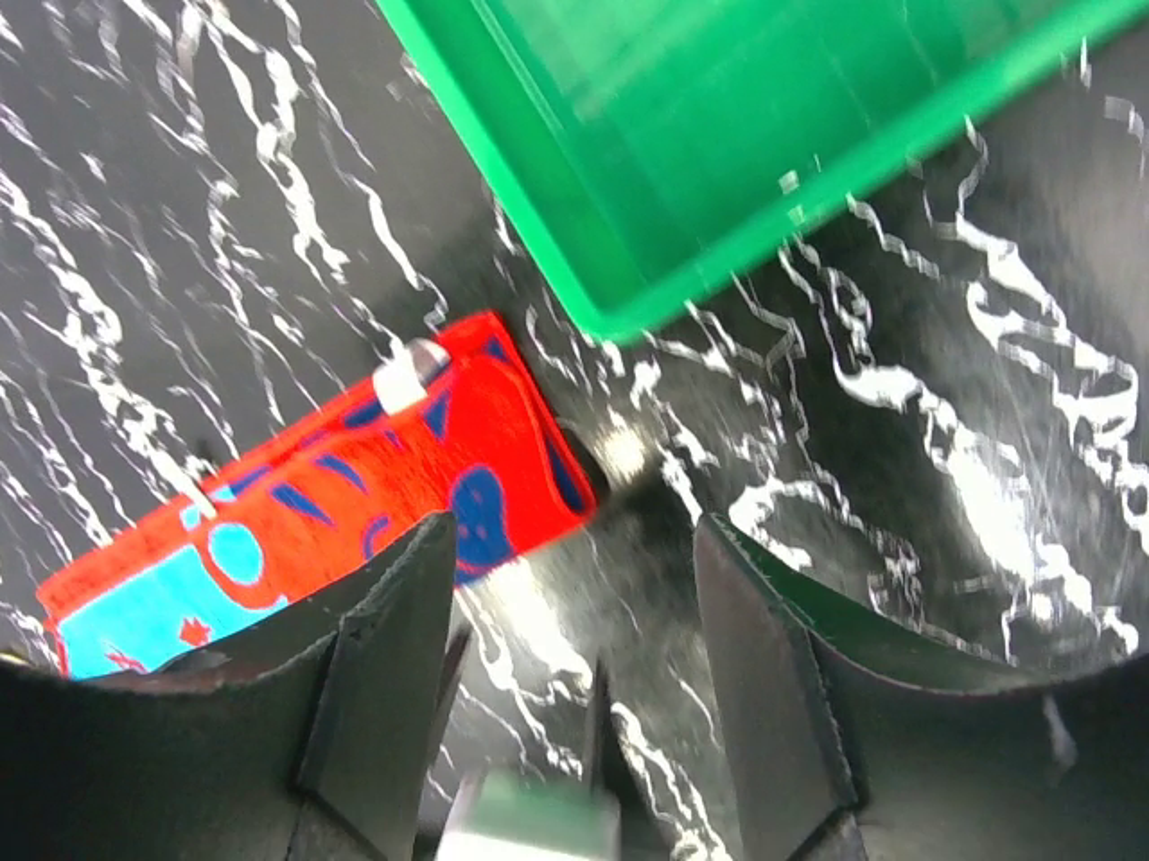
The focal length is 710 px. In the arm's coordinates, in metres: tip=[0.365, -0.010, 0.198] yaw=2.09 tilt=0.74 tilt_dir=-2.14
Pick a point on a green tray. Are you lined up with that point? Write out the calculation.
Green tray: pixel (754, 126)
Where the gripper would land if it went straight down: (739, 392)
Offset right in the picture ≈ 0.003 m
Offset up in the picture ≈ 0.110 m
Picture right, in the arm's axes = (cos(yaw), sin(yaw)) = (cos(2.09), sin(2.09)) = (-0.496, 0.868)
Picture up, in the arm's axes = (-sin(yaw), cos(yaw)) = (-0.868, -0.496)
Move = offset right × picture right + offset up × picture up = 0.003 × (-0.496, 0.868) + 0.110 × (-0.868, -0.496) = (-0.097, -0.052) m
Goal = tip + move = (0.365, -0.010) + (-0.097, -0.052) = (0.268, -0.062) m
Length of the move = √((-0.097)² + (-0.052)²) = 0.110 m
Lined up (within 0.02 m)? 0.110 ≥ 0.02, so no
